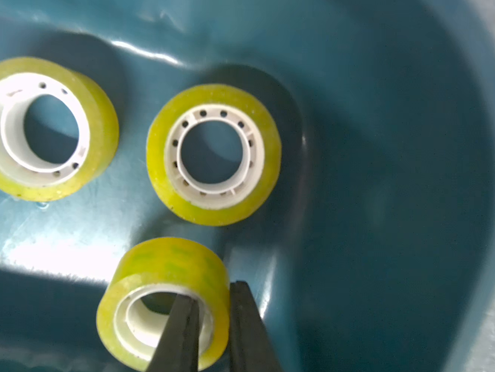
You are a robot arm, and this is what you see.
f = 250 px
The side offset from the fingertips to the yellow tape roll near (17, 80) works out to 3 in to the left.
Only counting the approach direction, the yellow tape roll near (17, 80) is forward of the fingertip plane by 1 in.
